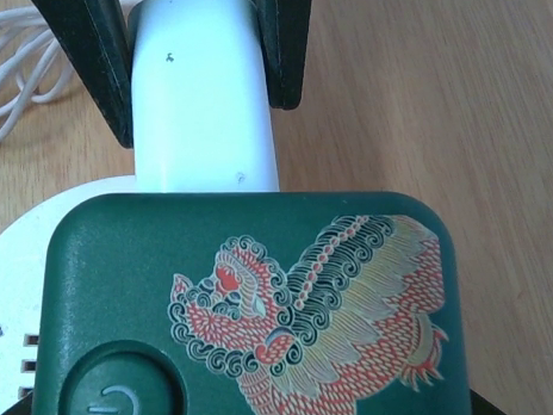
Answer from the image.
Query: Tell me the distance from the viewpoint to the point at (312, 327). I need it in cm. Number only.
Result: 5.7
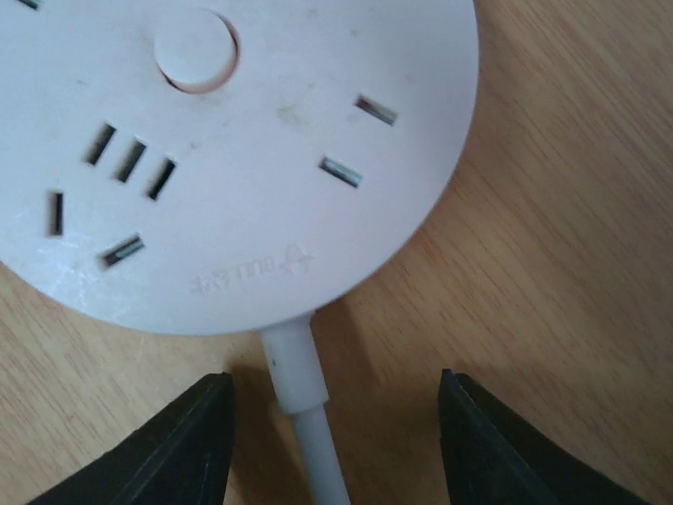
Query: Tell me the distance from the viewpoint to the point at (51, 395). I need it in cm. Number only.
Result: 9.8
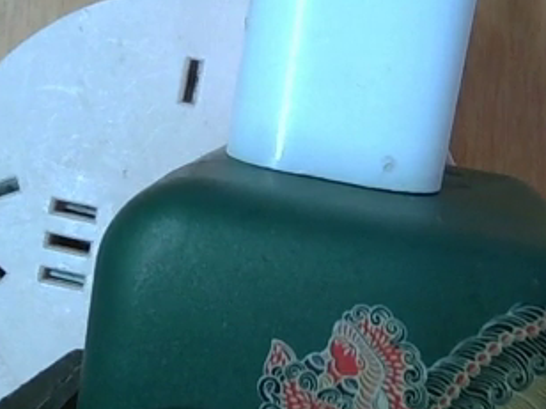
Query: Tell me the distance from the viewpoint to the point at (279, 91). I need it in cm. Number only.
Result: 7.9
